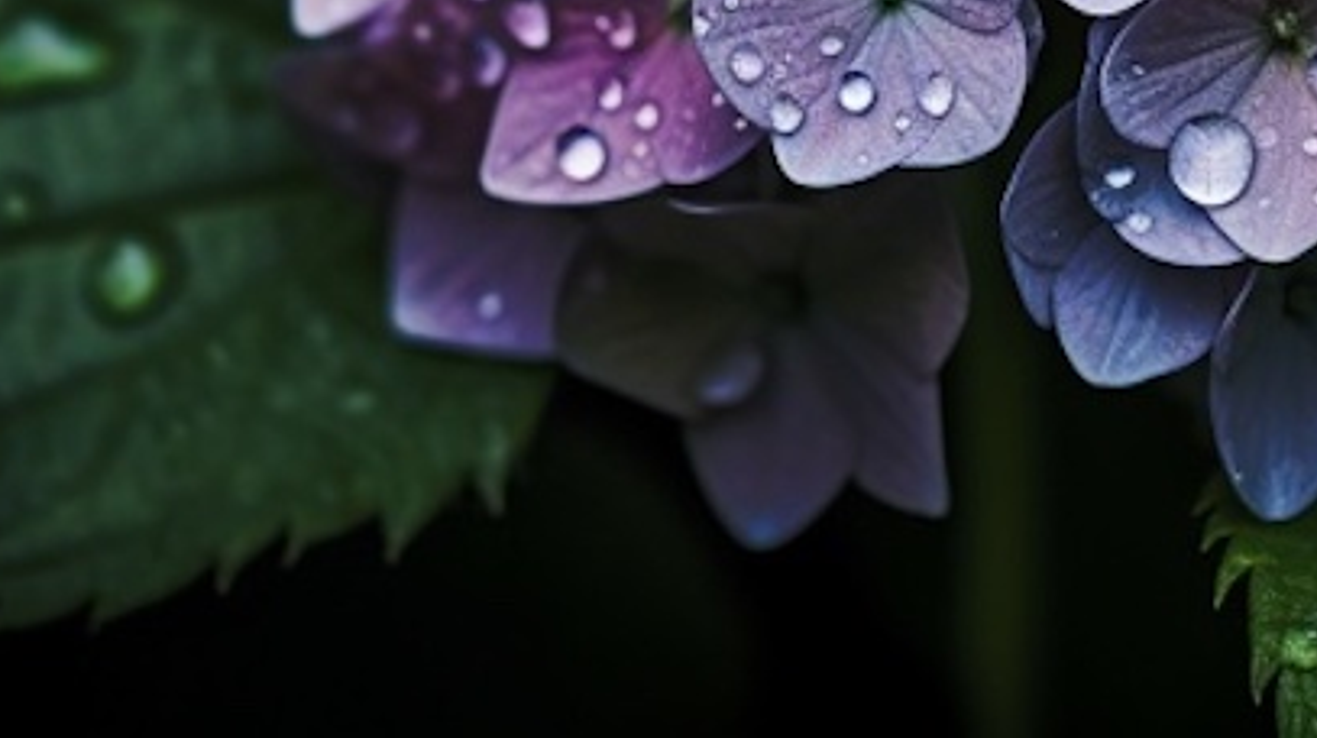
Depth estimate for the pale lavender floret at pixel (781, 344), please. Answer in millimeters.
Approx. 427 mm

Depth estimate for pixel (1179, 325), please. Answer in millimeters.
Approx. 398 mm

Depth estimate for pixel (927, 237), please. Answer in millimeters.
Approx. 408 mm

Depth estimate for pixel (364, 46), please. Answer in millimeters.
Approx. 431 mm

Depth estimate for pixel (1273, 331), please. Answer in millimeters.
Approx. 407 mm

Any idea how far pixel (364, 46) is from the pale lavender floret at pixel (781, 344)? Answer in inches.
Approx. 2 in

